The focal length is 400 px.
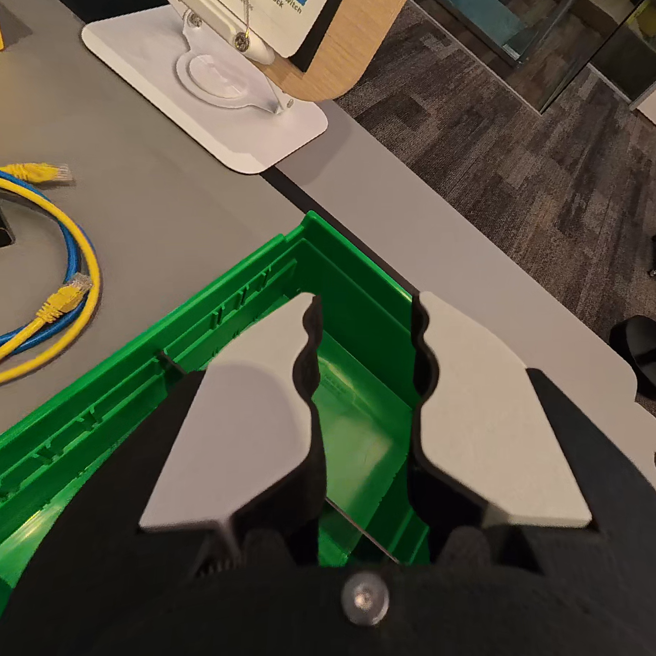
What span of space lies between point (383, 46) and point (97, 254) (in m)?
2.181

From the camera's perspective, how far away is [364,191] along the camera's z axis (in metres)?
0.472

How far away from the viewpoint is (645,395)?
1548 mm

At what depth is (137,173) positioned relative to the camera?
1.268 ft

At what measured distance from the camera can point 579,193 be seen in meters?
2.049

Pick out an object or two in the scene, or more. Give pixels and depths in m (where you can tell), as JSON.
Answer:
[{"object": "green bin", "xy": [204, 339], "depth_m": 0.286}, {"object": "cords", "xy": [75, 257]}]

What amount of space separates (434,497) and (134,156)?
422 millimetres

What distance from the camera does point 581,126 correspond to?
2416mm

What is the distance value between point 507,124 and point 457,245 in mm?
2077

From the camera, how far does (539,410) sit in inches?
3.11

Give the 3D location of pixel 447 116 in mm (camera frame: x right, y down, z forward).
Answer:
(611, -1055, 1911)

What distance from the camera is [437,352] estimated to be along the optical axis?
0.098 meters

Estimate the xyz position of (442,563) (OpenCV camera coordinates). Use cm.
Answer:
(1.7, 3.4, 5.6)

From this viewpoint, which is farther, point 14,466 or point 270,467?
point 14,466

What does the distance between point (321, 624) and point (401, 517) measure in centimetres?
26.9

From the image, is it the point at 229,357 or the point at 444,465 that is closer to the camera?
the point at 444,465

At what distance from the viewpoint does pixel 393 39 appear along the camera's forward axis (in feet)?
6.667

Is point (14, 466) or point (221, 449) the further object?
point (14, 466)
